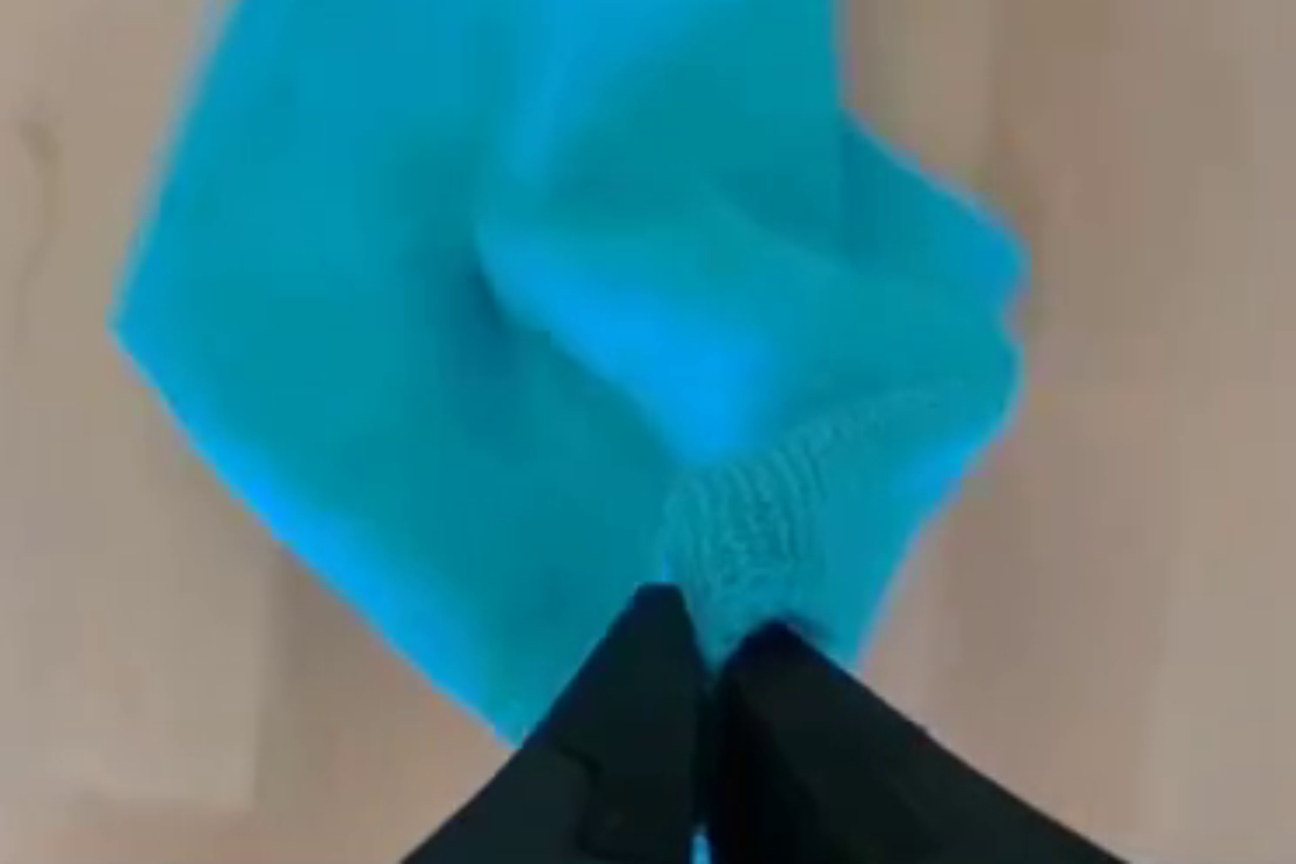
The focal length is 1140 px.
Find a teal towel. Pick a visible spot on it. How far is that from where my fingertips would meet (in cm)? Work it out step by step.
Where the fingertips would meet: pixel (714, 644), depth ≈ 10.9 cm
Teal towel: pixel (562, 332), depth ≈ 21.6 cm
Forward = object depth − fingertip depth = 21.6 − 10.9 = 10.7 cm
Right of the fingertips ≈ -1.8 cm
Down from the fingertips ≈ -4.1 cm
Distance = √(forward² + right² + down²) = √(10.7² + (-1.8)² + (-4.1)²) = 11.6 cm
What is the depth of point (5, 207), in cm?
24.7
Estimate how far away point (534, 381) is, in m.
0.224
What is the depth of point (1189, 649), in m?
0.235
